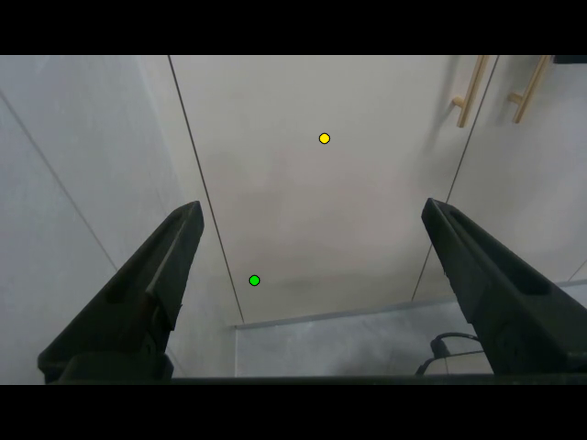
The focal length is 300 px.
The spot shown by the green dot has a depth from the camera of 60 cm.
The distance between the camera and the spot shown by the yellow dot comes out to 41 cm.
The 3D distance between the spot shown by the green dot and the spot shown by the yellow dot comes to 32 cm.
